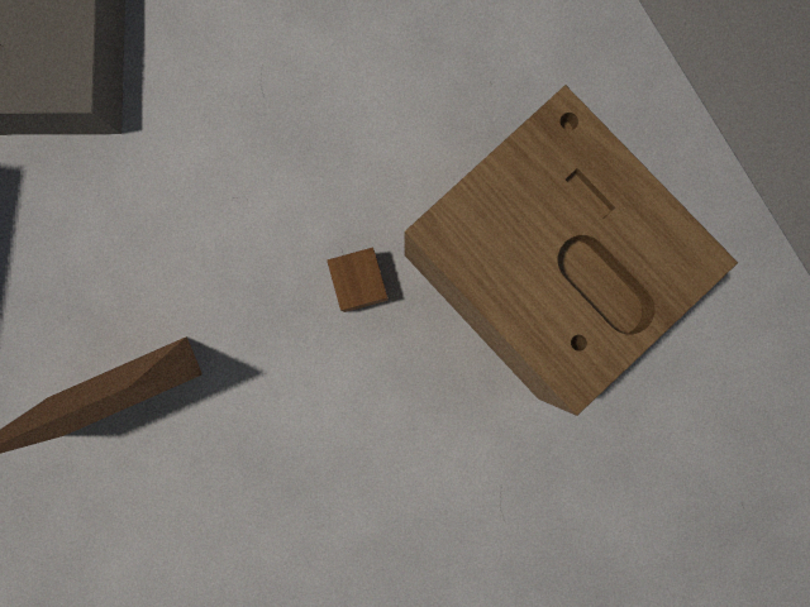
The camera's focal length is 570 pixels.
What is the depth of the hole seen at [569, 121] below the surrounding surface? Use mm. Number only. 9
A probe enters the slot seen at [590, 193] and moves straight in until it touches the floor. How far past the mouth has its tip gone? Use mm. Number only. 6
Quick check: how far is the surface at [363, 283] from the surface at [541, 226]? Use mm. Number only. 97
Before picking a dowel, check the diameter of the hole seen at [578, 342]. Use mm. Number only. 7
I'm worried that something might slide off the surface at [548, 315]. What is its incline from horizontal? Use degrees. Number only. 0
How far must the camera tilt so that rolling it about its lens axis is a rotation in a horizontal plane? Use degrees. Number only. 4
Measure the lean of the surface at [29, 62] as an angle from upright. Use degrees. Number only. 90
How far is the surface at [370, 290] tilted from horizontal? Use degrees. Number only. 0
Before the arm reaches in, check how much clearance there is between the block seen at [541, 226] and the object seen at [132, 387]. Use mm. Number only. 128
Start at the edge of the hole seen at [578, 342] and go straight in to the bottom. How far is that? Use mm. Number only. 14
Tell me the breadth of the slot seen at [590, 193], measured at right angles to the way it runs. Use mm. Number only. 7
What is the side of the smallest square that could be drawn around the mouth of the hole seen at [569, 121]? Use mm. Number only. 8
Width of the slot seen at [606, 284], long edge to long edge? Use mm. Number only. 22
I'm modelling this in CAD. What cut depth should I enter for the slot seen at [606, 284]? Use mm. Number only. 13
